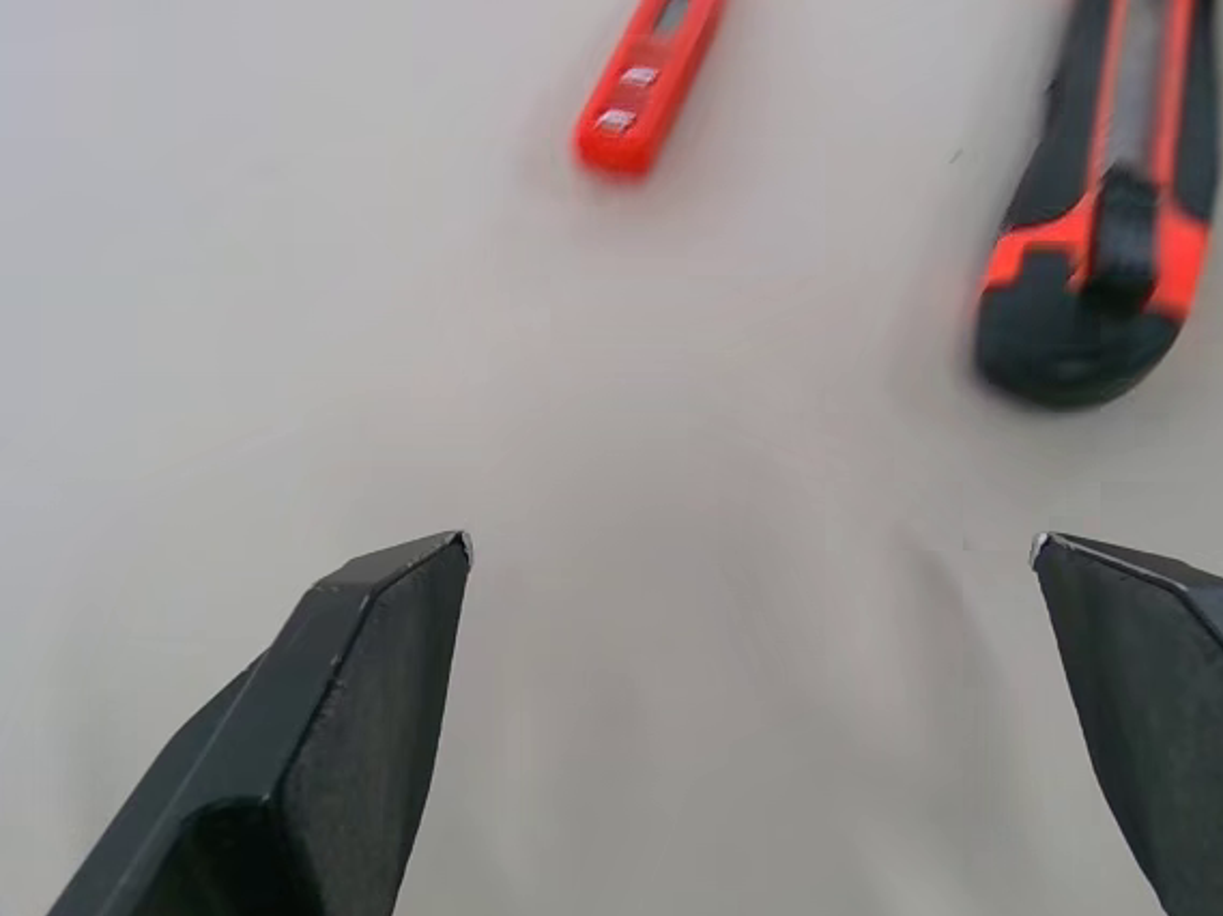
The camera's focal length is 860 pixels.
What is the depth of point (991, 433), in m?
0.160
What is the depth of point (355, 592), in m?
0.074
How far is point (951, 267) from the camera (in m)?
0.173
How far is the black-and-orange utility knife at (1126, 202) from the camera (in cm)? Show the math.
Physical span ≈ 3.5 cm
Edge pixels: (1029, 170), (1208, 229)
Span in pixels = √((1208 - 1029)² + (229 - 170)²) = 188 px
Distance from the camera = focal length · physical span / span in pixels = 860 · 3.5 / 188 = 16.0 cm
